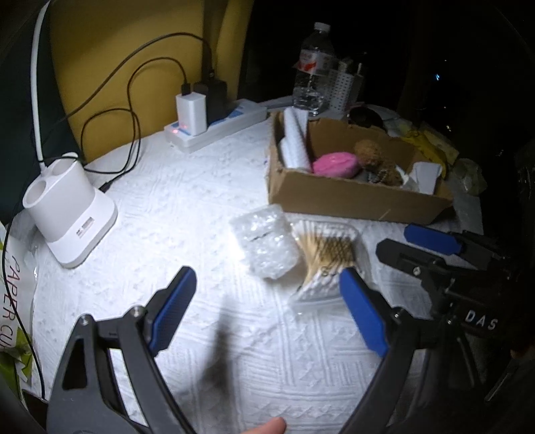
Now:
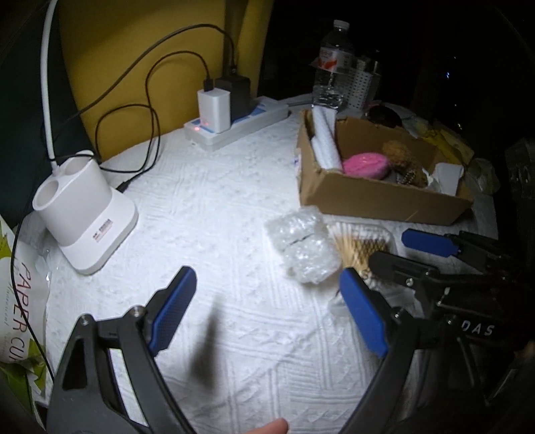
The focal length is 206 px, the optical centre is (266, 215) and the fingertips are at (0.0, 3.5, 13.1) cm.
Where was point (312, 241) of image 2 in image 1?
[271, 238]
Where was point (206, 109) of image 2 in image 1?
[183, 112]
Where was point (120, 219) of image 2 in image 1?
[101, 217]
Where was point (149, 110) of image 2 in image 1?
[130, 114]
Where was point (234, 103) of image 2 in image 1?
[211, 107]
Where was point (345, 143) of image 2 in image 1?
[318, 143]
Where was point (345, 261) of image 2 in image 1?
[308, 258]
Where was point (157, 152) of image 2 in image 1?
[138, 154]
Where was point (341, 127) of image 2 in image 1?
[314, 128]
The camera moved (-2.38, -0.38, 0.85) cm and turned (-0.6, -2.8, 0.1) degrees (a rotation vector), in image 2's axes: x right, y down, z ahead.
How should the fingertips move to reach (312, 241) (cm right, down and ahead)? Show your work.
Match in image 1: (271, 238)
Lens distortion: small
Without the rotation = (271, 238) rotated by (0.6, 2.8, -0.1) degrees = (281, 236)
Shift in x = 281 − 312 = -31 px
Pixels from centre = 281 − 266 = 15 px
Depth = (focal length × move right − pixels from centre × move ahead) ÷ shift = (206 × (-2.38) − 15 × 0.85) ÷ (-31) = (-490.28 − 12.75) ÷ (-31) = -503.03 ÷ (-31) = 16.2 cm
Right of the camera ≈ 3.7 cm
Down from the camera ≈ 2.2 cm
From the fingertips = (right, down, depth) − fingertips = (3.7, 2.2, 16.2) − (0.0, 3.5, 13.1) = (3.7, -1.3, 3.1) cm
Between the fingers? no
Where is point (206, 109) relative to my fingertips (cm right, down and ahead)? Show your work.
Match in image 1: (183, 112)
Lens distortion: too large to triangulate
Depth by eye ≈ 24.5 cm
Right of the camera ≈ -8.2 cm
Down from the camera ≈ -14.5 cm
From the fingertips = (right, down, depth) − fingertips = (-8.2, -14.5, 24.5) − (0.0, 3.5, 13.1) = (-8.2, -18.0, 11.4) cm
Between the fingers? no
